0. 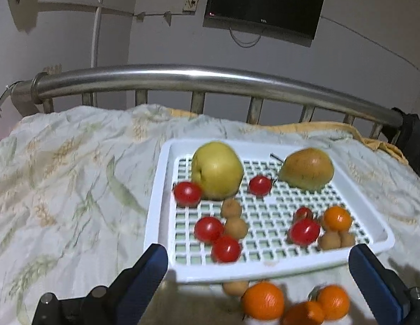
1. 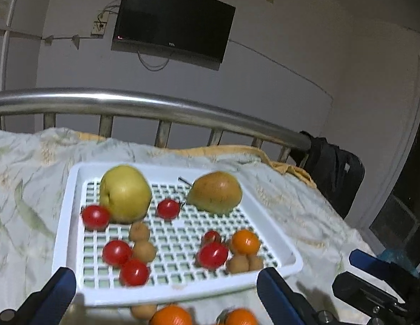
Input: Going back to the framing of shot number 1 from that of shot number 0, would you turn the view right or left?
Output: right
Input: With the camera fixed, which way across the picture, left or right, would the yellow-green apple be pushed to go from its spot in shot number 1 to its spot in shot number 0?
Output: right
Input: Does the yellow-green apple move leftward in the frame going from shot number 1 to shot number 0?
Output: no
